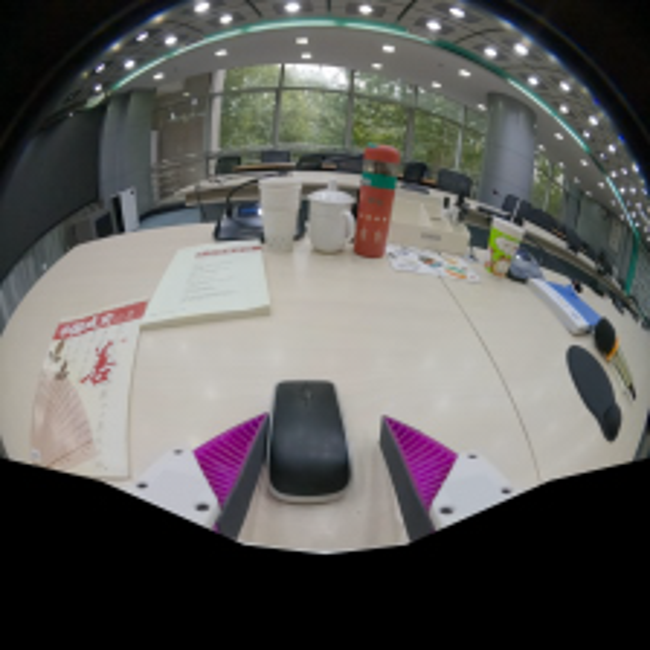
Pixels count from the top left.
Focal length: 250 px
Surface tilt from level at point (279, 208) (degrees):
84
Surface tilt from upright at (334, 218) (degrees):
5
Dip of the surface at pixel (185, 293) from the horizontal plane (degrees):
0
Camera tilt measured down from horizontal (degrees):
39
